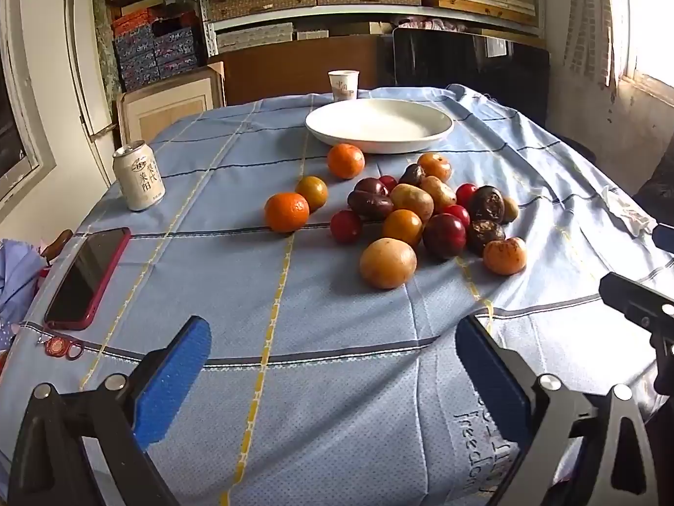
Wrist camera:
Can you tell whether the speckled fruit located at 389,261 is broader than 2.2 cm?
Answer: Yes
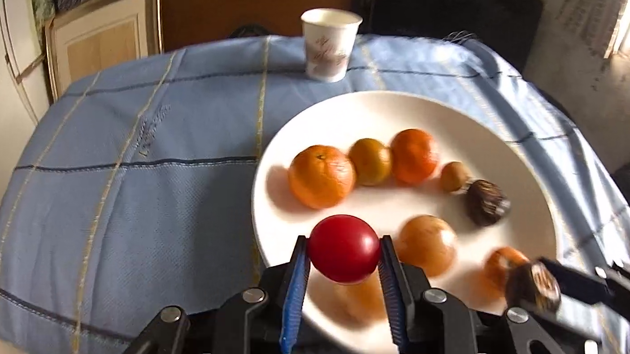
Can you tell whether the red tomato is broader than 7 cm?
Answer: No
